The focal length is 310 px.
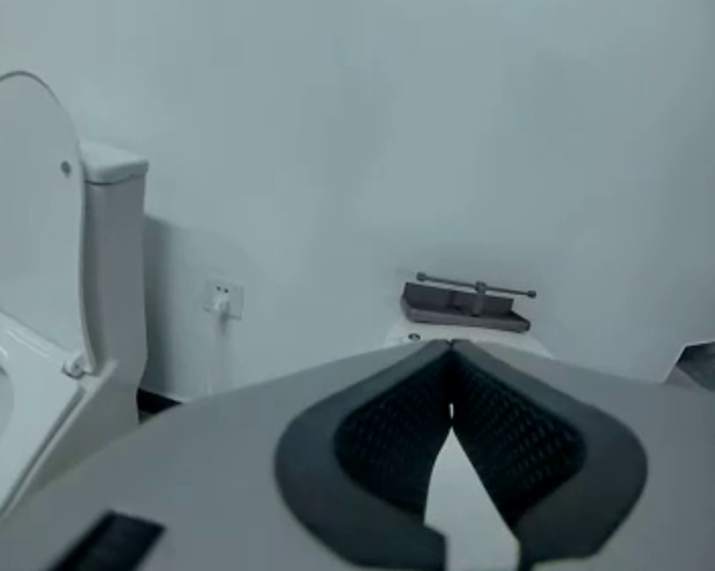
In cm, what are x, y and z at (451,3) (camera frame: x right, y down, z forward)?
(15.2, -53.1, 39.9)

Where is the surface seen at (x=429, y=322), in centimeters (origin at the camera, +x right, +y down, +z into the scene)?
(14.0, 7.6, 61.2)

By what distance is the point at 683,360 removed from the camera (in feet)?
2.896

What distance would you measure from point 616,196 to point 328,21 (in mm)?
793

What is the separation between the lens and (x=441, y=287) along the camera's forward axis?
0.681 m

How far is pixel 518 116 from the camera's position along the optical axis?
499mm

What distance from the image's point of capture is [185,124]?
0.532m

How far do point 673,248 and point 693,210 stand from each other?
15.2 cm

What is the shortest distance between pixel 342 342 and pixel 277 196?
35.8 cm

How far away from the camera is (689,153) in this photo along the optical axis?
0.501 m

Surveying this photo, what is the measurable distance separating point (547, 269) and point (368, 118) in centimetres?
55.4

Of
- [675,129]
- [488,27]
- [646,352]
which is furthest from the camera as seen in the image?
[646,352]

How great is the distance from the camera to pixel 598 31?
0.384 metres

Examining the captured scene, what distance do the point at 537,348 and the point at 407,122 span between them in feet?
1.802

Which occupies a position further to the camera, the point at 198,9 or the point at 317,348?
the point at 317,348

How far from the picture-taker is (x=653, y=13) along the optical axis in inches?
12.95

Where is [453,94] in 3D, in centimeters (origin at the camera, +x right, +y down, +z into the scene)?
(17.4, -36.4, 48.7)

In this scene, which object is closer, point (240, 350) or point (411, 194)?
point (411, 194)

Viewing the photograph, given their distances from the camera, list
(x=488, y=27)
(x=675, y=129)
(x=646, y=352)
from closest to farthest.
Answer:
(x=488, y=27)
(x=675, y=129)
(x=646, y=352)

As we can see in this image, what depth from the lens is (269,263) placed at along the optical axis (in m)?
0.658

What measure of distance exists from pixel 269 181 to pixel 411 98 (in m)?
0.320

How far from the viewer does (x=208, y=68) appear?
481mm

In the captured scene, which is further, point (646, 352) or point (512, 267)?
point (646, 352)
